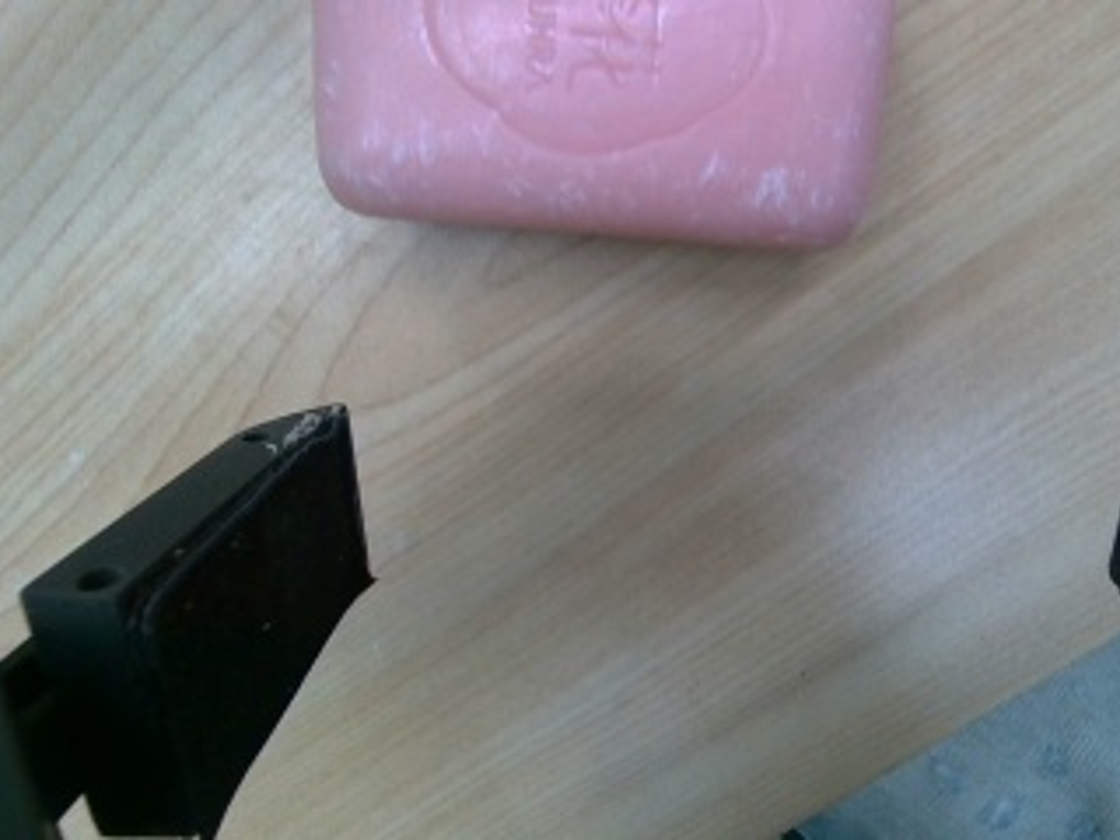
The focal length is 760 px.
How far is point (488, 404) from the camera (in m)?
0.138
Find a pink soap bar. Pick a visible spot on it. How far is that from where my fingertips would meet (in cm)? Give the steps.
Where the fingertips would meet: pixel (726, 434), depth ≈ 11.2 cm
Pink soap bar: pixel (628, 117), depth ≈ 9.7 cm
Forward = object depth - fingertip depth = 9.7 - 11.2 = -1.5 cm
Right of the fingertips ≈ -1.4 cm
Down from the fingertips ≈ -4.1 cm
Straight-line distance = √(forward² + right² + down²) = √((-1.5)² + (-1.4)² + (-4.1)²) = 4.6 cm
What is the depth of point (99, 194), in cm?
13.0
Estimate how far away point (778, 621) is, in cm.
14.8
